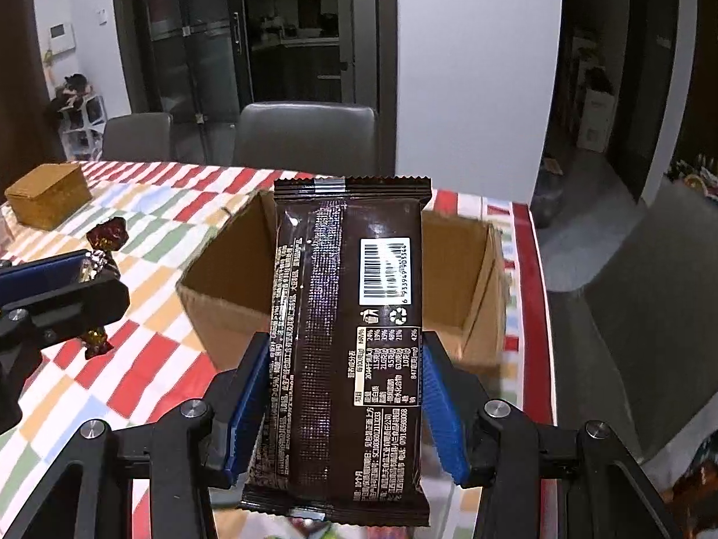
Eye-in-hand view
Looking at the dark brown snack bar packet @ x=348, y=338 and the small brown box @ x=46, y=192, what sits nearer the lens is the dark brown snack bar packet.
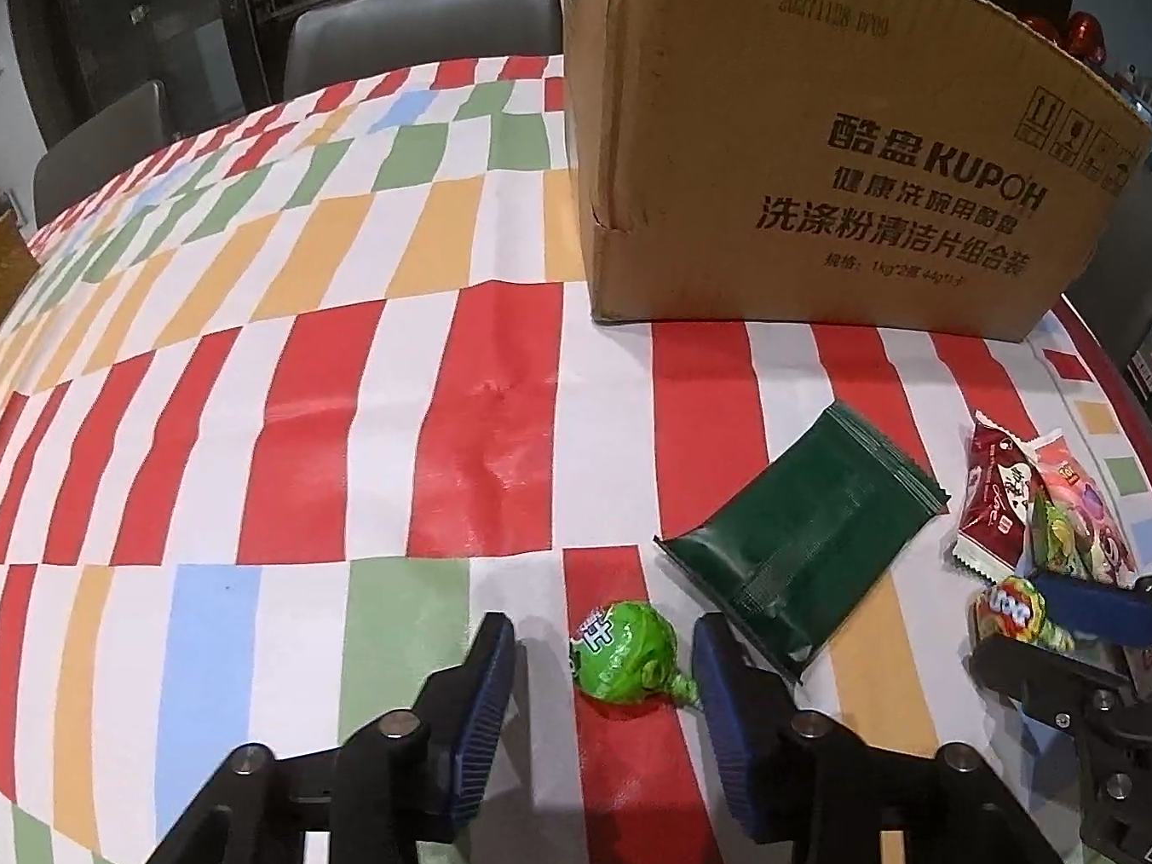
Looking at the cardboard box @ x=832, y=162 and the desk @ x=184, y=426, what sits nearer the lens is the cardboard box.
